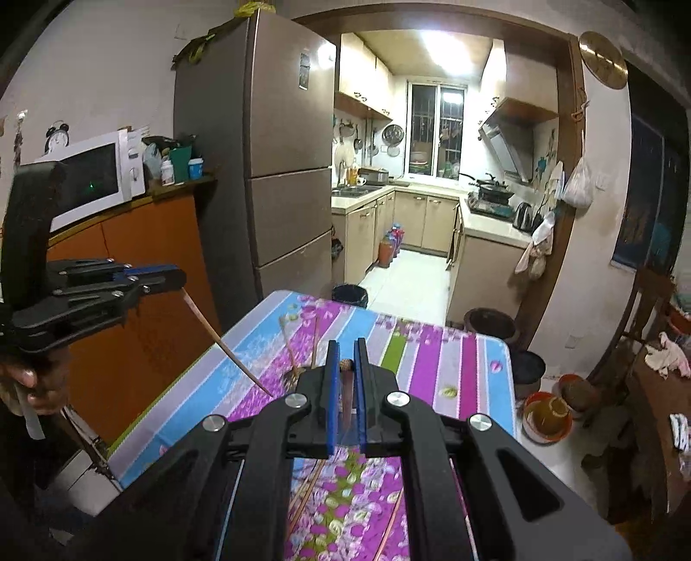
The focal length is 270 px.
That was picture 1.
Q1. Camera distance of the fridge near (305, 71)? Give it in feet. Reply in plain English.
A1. The fridge near (305, 71) has a depth from the camera of 2.8 ft.

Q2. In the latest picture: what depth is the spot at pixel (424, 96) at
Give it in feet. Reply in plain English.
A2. The z-distance from the camera to the spot at pixel (424, 96) is 9.0 ft.

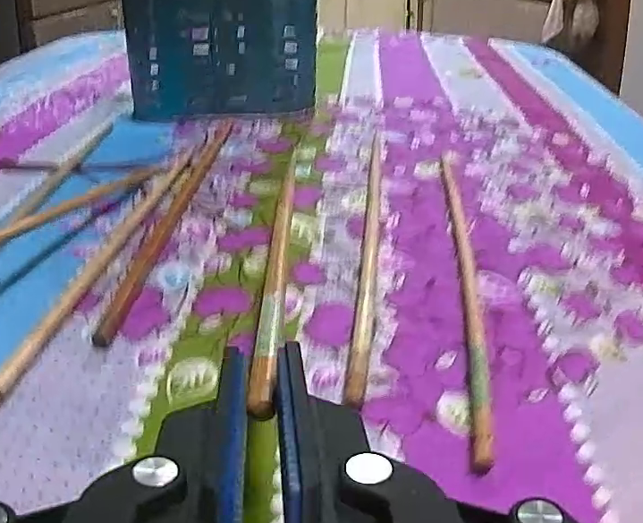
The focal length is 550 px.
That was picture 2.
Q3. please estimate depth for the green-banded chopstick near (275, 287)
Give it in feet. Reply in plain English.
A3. The depth of the green-banded chopstick near (275, 287) is 0.7 ft.

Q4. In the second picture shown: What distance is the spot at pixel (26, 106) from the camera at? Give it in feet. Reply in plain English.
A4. The camera is separated from the spot at pixel (26, 106) by 1.5 ft.

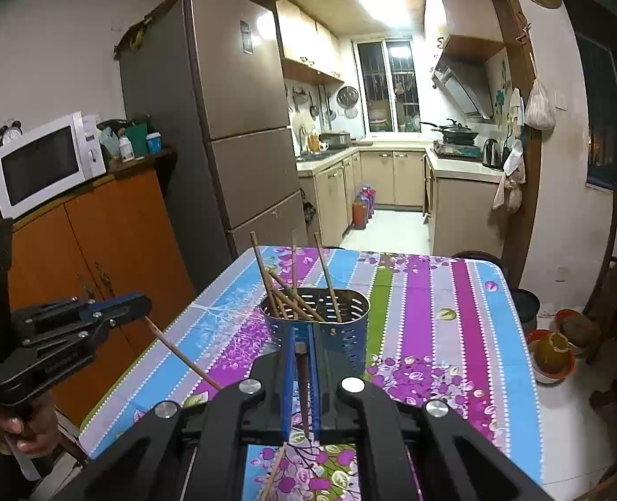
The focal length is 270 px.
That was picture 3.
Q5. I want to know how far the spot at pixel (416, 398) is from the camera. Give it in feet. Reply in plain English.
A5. The distance from the camera to the spot at pixel (416, 398) is 1.1 ft.

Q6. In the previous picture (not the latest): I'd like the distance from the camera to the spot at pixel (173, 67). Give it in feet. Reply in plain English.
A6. Along the camera's viewing axis, the spot at pixel (173, 67) is 1.2 ft out.

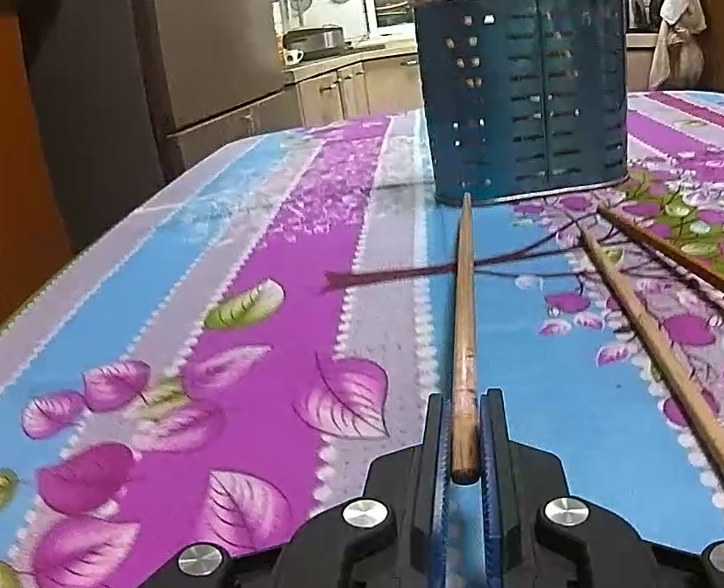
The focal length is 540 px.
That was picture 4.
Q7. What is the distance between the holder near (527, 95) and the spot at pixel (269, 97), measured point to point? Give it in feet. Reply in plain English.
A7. The actual distance between the holder near (527, 95) and the spot at pixel (269, 97) is close to 3.5 ft.

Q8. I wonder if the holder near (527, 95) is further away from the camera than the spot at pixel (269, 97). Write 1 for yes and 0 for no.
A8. 0

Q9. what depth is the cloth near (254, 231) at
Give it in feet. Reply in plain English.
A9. Along the camera's viewing axis, the cloth near (254, 231) is 1.3 ft out.

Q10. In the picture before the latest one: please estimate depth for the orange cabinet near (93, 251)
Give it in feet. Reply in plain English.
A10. Relative to the camera, the orange cabinet near (93, 251) sits at a depth of 2.3 ft.

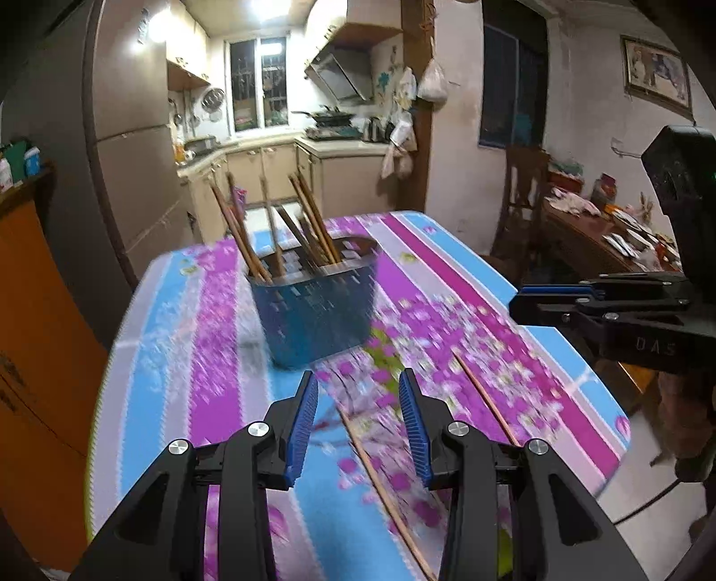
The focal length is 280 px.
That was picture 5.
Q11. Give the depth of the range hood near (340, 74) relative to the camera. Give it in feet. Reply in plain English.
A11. Measured from the camera, the range hood near (340, 74) is 5.7 ft away.

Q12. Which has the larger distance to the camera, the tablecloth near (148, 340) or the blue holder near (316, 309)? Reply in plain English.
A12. As for the tablecloth near (148, 340) and the blue holder near (316, 309), the farther away is the tablecloth.

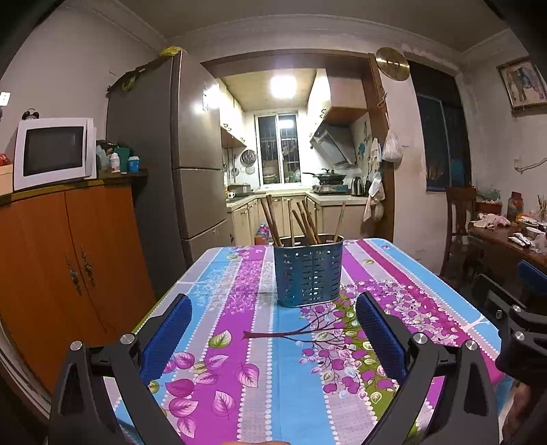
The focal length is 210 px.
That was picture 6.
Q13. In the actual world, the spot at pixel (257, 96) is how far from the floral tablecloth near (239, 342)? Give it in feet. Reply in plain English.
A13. As the crow flies, the spot at pixel (257, 96) to the floral tablecloth near (239, 342) is 10.8 ft.

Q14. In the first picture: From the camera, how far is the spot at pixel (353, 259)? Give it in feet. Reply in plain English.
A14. The estimated depth of the spot at pixel (353, 259) from the camera is 7.1 ft.

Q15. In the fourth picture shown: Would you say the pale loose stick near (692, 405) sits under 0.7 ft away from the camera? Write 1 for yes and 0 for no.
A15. 1

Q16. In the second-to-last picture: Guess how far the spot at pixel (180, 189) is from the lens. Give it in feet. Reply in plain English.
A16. The distance between the lens and the spot at pixel (180, 189) is 3.3 ft.

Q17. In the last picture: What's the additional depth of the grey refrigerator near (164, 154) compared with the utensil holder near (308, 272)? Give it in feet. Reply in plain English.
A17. Compared with the utensil holder near (308, 272), the grey refrigerator near (164, 154) is farther from the lens by 1.5 ft.

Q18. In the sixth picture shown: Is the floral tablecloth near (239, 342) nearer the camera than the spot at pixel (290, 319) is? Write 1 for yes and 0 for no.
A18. 1

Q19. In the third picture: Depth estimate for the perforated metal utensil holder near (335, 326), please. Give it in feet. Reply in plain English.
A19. The camera sees the perforated metal utensil holder near (335, 326) at a depth of 1.1 ft.

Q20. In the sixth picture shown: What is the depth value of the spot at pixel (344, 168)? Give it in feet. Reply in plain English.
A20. The estimated depth of the spot at pixel (344, 168) from the camera is 8.8 ft.

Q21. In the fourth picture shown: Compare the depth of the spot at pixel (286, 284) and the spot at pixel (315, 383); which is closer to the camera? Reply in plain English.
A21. Looking at the spot at pixel (286, 284) and the spot at pixel (315, 383), the camera sits closer to the spot at pixel (315, 383).

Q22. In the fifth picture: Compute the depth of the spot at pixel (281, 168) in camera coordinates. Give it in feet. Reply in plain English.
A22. As far as I can tell, the spot at pixel (281, 168) is 8.9 ft from the camera.

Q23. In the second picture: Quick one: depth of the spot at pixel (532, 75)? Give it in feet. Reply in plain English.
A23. Along the camera's viewing axis, the spot at pixel (532, 75) is 1.9 ft out.

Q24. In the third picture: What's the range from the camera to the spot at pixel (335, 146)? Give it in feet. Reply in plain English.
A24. The spot at pixel (335, 146) appears at a camera distance of 9.7 ft.

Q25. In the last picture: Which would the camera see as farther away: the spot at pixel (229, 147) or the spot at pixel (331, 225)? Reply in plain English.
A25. Of the spot at pixel (229, 147) and the spot at pixel (331, 225), the more remote from the camera is the spot at pixel (229, 147).

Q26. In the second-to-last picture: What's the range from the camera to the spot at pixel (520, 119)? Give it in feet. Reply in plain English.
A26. The camera's distance to the spot at pixel (520, 119) comes out to 4.7 ft.

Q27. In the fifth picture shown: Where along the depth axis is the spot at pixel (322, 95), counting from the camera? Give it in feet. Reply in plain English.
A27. Relative to the camera, the spot at pixel (322, 95) sits at a depth of 8.4 ft.

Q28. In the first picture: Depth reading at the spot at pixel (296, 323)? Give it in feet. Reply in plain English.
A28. The camera's distance to the spot at pixel (296, 323) comes out to 2.5 ft.

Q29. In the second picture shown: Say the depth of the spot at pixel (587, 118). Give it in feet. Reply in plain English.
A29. The image puts the spot at pixel (587, 118) at a depth of 1.5 ft.

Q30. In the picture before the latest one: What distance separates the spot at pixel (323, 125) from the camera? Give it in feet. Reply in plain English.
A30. From the lens, the spot at pixel (323, 125) is about 6.3 ft away.

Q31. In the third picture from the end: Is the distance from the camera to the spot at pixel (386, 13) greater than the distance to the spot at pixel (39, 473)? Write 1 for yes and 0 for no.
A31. 1

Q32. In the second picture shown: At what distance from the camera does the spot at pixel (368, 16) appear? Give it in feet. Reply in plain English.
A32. The spot at pixel (368, 16) sits 9.9 ft from the camera.

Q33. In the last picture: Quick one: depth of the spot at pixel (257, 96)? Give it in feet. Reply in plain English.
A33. Along the camera's viewing axis, the spot at pixel (257, 96) is 8.9 ft out.

